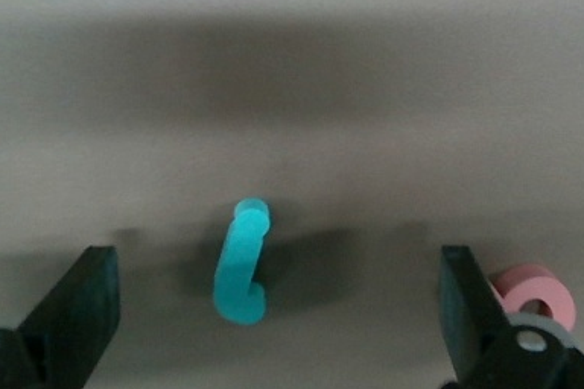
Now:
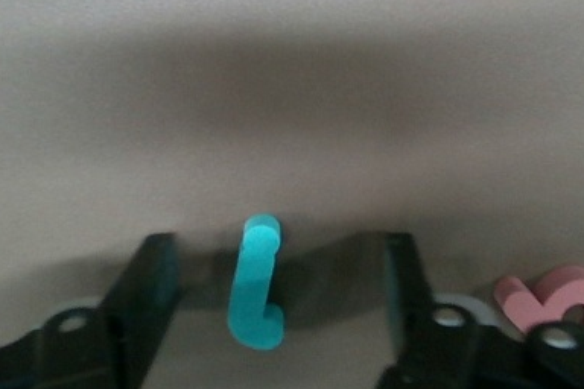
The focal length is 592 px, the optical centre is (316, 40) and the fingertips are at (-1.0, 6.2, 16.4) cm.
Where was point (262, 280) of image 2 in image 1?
[249, 260]
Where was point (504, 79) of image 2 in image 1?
[488, 83]
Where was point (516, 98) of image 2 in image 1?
[497, 95]
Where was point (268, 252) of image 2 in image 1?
[257, 234]
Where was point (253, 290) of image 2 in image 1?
[239, 270]
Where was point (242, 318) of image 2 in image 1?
[227, 295]
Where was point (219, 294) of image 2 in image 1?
[204, 273]
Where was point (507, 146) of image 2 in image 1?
[483, 147]
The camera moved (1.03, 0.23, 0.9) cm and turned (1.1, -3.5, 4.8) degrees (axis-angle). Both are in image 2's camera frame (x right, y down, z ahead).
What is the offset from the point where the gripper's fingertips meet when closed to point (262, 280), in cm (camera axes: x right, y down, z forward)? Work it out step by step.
Match in image 1: (249, 260)
Lens distortion: small
Without the rotation = (249, 260) rotated by (-1.1, 3.5, -4.8) degrees = (304, 275)
Shift in x = 304 − 262 = 42 px
Pixels from centre = 304 − 316 = -12 px
Depth = (focal length × move right − pixels from centre × move ahead) ÷ shift = (592 × 1.03 − (-12) × 0.9) ÷ 42 = (609.76 − (-10.8)) ÷ 42 = 620.56 ÷ 42 = 14.8 cm
Right of the camera = (x − centre x) × depth ÷ focal length = (262 − 316) × 14.8 ÷ 592 = -1.4 cm
Down from the camera = (y − centre y) × depth ÷ focal length = (280 − 40) × 14.8 ÷ 592 = 6.0 cm
From the fingertips = (right, down, depth) − fingertips = (-1.4, 6.0, 14.8) − (-1.0, 6.2, 16.4) = (-0.4, -0.2, -1.6) cm
Between the fingers? yes
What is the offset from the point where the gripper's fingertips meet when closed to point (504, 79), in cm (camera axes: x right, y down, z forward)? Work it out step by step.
Match in image 1: (488, 83)
Lens distortion: small
Without the rotation = (488, 83) rotated by (-1.1, 3.5, -4.8) degrees = (532, 79)
Shift in x = 532 − 504 = 28 px
Pixels from centre = 532 − 316 = 216 px
Depth = (focal length × move right − pixels from centre × move ahead) ÷ shift = (592 × 1.03 − 216 × 0.9) ÷ 28 = (609.76 − 194.4) ÷ 28 = 415.36 ÷ 28 = 14.8 cm
Right of the camera = (x − centre x) × depth ÷ focal length = (504 − 316) × 14.8 ÷ 592 = 4.7 cm
Down from the camera = (y − centre y) × depth ÷ focal length = (79 − 40) × 14.8 ÷ 592 = 1.0 cm
From the fingertips = (right, down, depth) − fingertips = (4.7, 1.0, 14.8) − (-1.0, 6.2, 16.4) = (5.7, -5.2, -1.6) cm
Between the fingers? no
